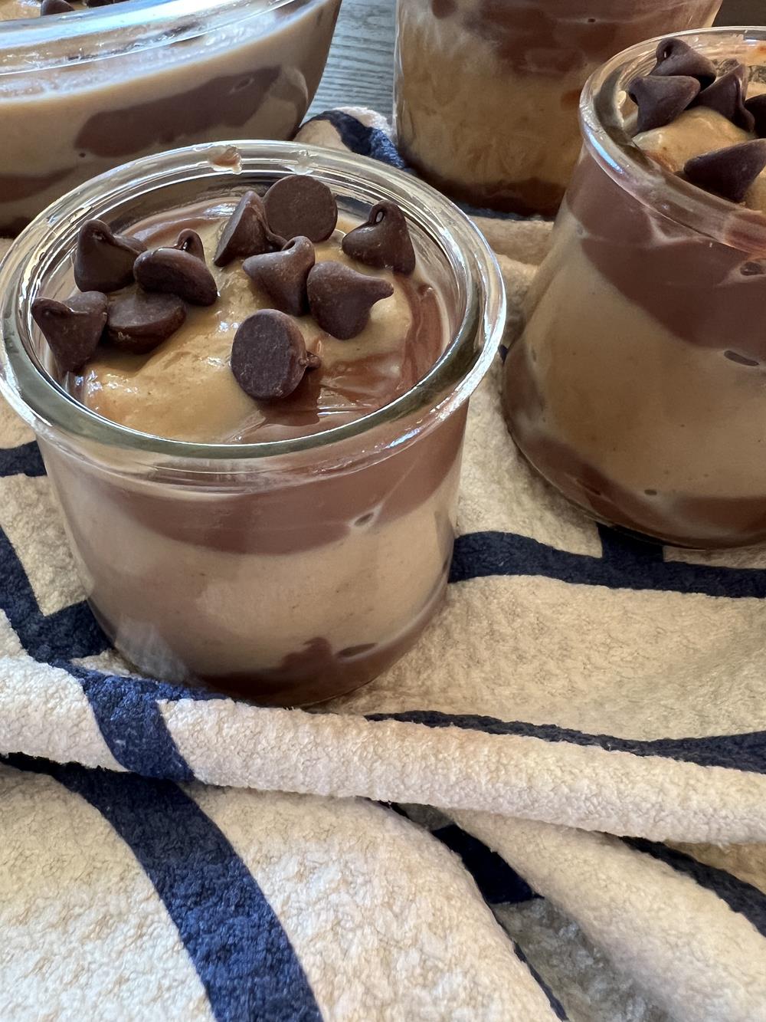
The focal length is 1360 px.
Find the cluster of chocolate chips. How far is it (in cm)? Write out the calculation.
Pixel: (194, 282)
Edge pixels: (35, 316), (412, 254)
Apparent span = √((412 − 35)² + (316 − 254)²) = 382 px
Real span ≈ 5.7 cm
Depth = focal length × real span / apparent span = 1360 × 5.7 / 382 = 20.3 cm
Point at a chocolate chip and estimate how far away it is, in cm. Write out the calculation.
Pixel: (270, 356)
Edge pixels: (266, 309), (273, 399)
Apparent span = √((273 − 266)² + (399 − 309)²) = 90 px
Real span ≈ 1.3 cm
Depth = focal length × real span / apparent span = 1360 × 1.3 / 90 = 19.6 cm
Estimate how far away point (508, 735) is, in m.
0.210
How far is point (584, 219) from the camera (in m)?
0.230
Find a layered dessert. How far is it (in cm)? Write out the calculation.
Pixel: (240, 383)
Edge pixels: (228, 199), (289, 702)
Apparent span = √((289 − 228)² + (702 − 199)²) = 507 px
Real span ≈ 7.5 cm
Depth = focal length × real span / apparent span = 1360 × 7.5 / 507 = 20.1 cm
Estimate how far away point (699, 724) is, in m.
0.220
